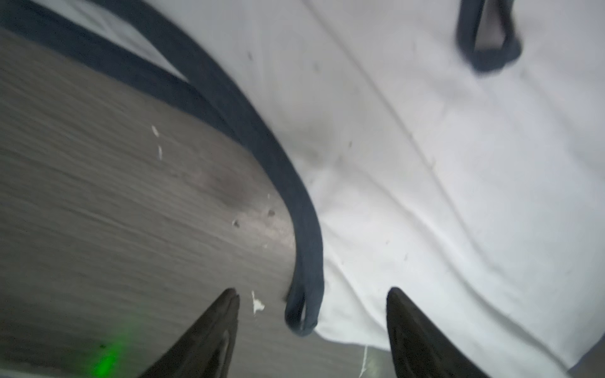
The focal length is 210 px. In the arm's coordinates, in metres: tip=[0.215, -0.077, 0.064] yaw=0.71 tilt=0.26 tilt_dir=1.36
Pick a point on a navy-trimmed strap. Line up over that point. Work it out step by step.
Navy-trimmed strap: at (211, 99)
Spot straight below the gripper: (287, 234)
Offset right in the picture ≈ -0.039 m
Offset up in the picture ≈ 0.084 m
Picture right, in the arm's axes = (cos(yaw), sin(yaw)) = (cos(0.71), sin(0.71)) = (0.758, 0.652)
Picture up, in the arm's axes = (-sin(yaw), cos(yaw)) = (-0.652, 0.758)
Move = offset right · picture right + offset up · picture up = -0.039 · (0.758, 0.652) + 0.084 · (-0.652, 0.758) = (-0.084, 0.038) m
Target = tip + move = (0.215, -0.077) + (-0.084, 0.038) = (0.131, -0.039) m
Distance to move = √((-0.084)² + 0.038²) = 0.092 m
Lined up before moving (within 0.02 m)? 0.092 ≥ 0.02, so no
